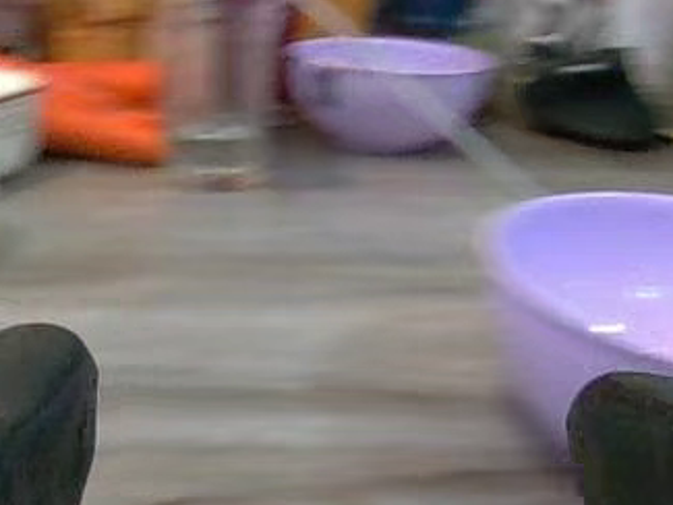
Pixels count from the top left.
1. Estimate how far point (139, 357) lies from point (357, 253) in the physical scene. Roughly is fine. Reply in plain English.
Estimated: 6 inches.
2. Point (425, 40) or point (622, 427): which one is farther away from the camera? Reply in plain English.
Point (425, 40) is the more distant one.
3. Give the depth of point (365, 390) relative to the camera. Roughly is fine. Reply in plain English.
It's 12 inches away.
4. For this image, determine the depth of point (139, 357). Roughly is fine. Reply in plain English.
It's roughly 12 inches from the lens.
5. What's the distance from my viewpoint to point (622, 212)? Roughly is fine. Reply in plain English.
Close to 12 inches.
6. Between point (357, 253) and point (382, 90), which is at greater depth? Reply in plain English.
Point (382, 90) lies farther out.
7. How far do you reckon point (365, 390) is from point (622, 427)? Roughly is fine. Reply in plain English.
My estimate is 8 inches.
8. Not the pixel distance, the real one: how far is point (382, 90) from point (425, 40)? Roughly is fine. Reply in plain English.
6 inches or so.
